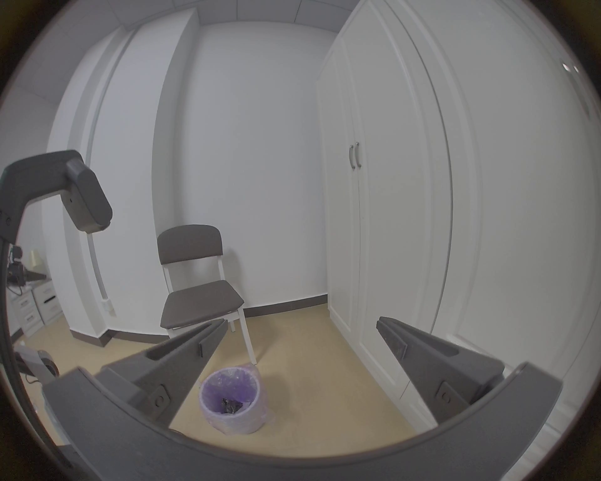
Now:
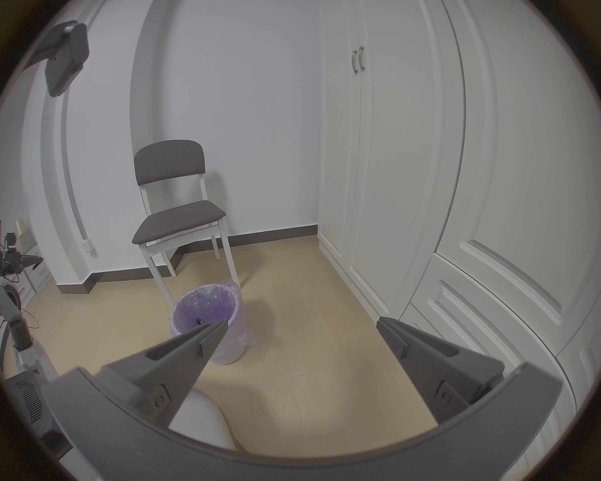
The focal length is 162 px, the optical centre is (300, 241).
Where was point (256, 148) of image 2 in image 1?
[268, 229]
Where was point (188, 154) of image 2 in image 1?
[208, 239]
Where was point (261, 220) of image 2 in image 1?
[273, 293]
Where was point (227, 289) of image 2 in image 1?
[248, 372]
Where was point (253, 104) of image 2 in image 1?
[263, 189]
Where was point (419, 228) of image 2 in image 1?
[415, 320]
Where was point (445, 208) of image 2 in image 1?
[434, 307]
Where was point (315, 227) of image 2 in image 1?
[325, 297]
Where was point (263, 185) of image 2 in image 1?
[275, 262]
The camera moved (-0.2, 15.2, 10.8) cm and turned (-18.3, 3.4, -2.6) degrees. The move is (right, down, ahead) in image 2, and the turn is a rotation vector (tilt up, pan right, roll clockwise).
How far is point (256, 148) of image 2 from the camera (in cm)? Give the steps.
Same point in image 1: (268, 229)
Lens distortion: too large to triangulate
Depth by eye ≈ 95.5 cm
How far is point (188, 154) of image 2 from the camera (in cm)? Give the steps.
Same point in image 1: (208, 239)
Lens distortion: too large to triangulate
Depth by eye ≈ 70.0 cm
